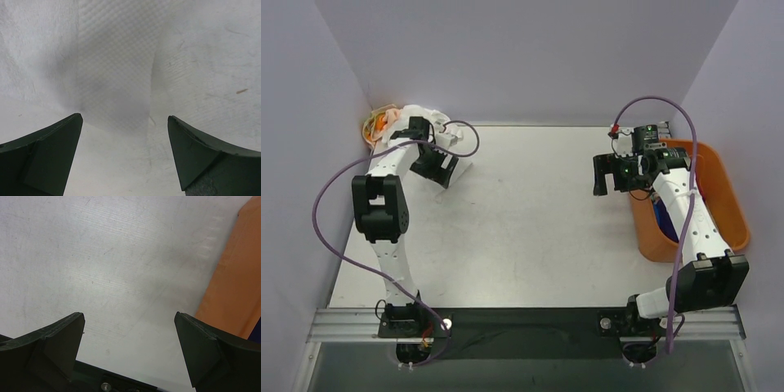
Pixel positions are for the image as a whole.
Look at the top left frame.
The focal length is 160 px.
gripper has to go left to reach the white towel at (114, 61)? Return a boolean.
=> true
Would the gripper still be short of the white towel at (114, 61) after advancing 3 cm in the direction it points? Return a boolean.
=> true
